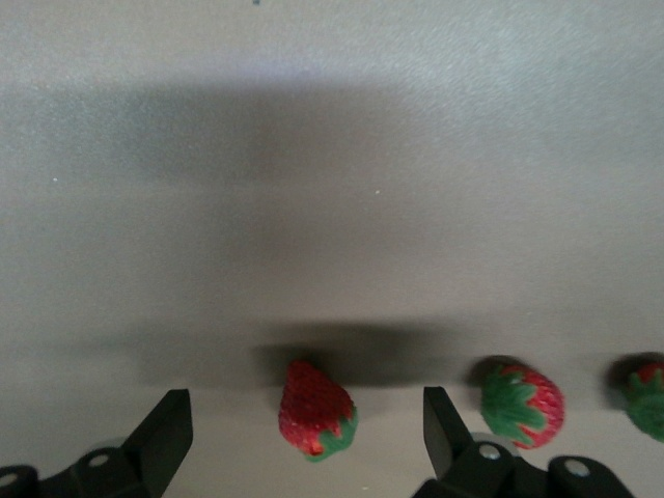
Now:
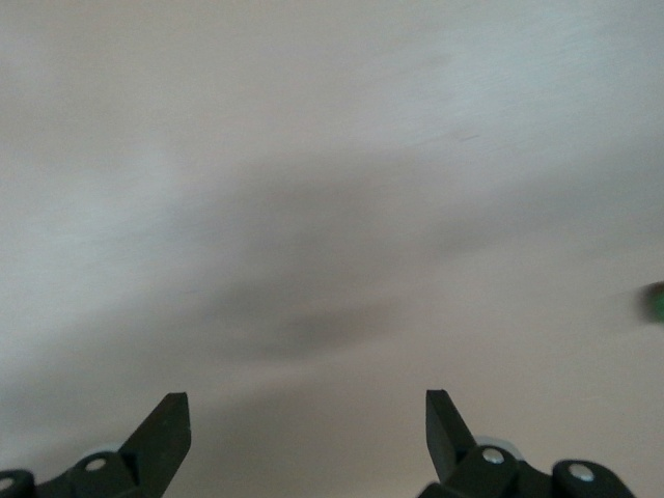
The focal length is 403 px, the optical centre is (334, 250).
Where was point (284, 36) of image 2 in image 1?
out of view
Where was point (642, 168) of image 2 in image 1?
[531, 165]
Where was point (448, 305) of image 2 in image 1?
[166, 305]
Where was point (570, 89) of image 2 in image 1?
out of view
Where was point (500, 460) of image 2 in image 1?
on the gripper
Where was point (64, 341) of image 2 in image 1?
out of view
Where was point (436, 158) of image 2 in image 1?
[174, 20]
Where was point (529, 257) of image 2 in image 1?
[312, 263]
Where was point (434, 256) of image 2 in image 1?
[149, 215]
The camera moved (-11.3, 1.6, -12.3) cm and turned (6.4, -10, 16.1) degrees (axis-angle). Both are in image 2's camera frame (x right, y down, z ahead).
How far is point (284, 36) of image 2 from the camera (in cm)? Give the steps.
Match in image 1: out of view, so can't triangulate
Estimated depth: about 26.0 cm
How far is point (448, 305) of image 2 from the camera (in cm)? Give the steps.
Match in image 1: (166, 305)
Lens distortion: small
With the camera's turn undone = (166, 305) rotated by (-6.4, 10, -16.1) degrees = (267, 381)
Parallax in x = 267 - 448 = -181 px
Pixels from centre = 267 - 334 = -67 px
Depth = (focal length * move right - pixels from centre * move ahead) / parallax = (403 * (-11.3) - (-67) * (-12.3)) / (-181) = (-4553.9 - 824.1) / (-181) = -5378 / (-181) = 29.7 cm
